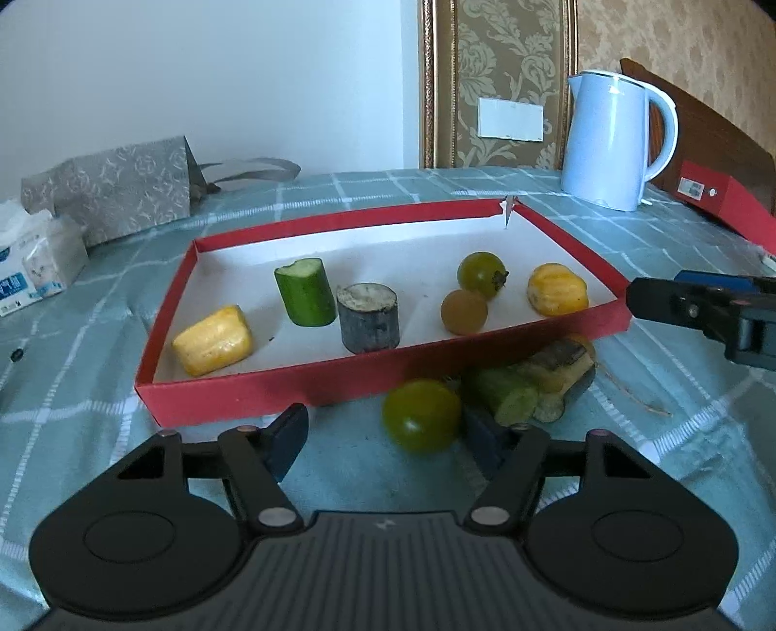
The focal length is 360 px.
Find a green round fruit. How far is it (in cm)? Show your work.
Pixel: (421, 412)
Opposite edges: (421, 379), (421, 452)
Apparent span = 452 - 379 = 73 px
Real span ~ 3.2 cm
Distance from the camera = focal length * real span / apparent span = 360 * 3.2 / 73 = 15.8 cm
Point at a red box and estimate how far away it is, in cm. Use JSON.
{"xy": [187, 402], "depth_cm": 15.5}
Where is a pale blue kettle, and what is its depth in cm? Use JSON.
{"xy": [607, 172], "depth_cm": 46.9}
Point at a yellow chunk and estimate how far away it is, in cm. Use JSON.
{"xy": [219, 340], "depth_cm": 19.3}
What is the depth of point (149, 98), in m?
0.52
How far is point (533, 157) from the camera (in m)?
0.74
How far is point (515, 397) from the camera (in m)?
0.15
